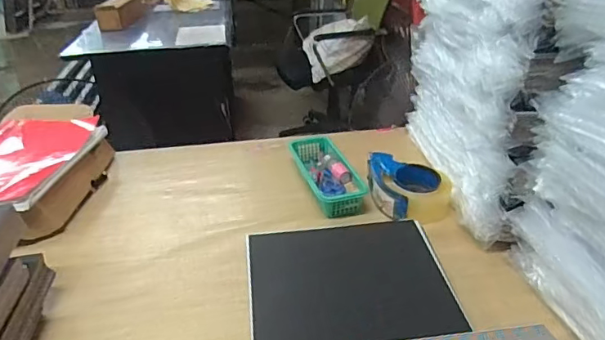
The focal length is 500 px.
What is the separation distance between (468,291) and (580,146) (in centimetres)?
28.7

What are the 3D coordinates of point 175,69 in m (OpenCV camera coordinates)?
(-0.673, -0.530, 2.632)

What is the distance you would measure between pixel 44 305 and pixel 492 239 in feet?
2.165

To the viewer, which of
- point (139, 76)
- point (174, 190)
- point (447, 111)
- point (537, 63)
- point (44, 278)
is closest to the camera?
point (537, 63)

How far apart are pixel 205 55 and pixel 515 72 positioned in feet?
7.178

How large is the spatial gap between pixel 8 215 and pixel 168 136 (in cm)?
211.8

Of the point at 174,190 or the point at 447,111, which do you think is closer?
the point at 447,111

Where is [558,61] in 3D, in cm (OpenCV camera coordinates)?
(30.3, -12.8, 58.8)

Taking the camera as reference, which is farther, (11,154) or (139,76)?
(139,76)

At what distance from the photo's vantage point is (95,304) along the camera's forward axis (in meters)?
0.707

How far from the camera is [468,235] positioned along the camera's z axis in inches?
31.80

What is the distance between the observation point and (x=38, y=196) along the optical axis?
2.719 ft

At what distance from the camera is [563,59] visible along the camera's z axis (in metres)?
0.581

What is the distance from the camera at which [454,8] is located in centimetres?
81.5

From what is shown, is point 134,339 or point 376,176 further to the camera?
point 376,176

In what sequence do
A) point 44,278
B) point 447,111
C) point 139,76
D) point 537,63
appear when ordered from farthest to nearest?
point 139,76, point 447,111, point 44,278, point 537,63

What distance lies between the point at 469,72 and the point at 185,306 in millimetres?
530

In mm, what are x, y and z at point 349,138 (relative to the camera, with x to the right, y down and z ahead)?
(112, -75, 1183)

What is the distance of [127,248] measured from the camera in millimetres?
814

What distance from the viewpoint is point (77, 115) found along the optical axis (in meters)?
1.124

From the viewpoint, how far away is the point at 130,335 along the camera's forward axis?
2.187 ft

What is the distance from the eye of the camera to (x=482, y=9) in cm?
70.1

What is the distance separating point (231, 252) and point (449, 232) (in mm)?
359
